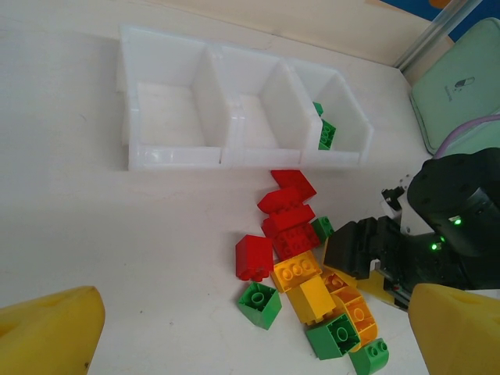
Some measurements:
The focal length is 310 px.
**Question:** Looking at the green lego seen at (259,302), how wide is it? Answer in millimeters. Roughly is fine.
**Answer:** My estimate is 40 mm.

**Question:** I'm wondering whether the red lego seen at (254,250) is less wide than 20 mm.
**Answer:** No.

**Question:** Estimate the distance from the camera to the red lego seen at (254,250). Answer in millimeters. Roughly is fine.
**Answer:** Roughly 328 mm.

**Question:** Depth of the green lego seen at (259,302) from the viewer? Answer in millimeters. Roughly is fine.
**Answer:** Somewhere near 309 mm.

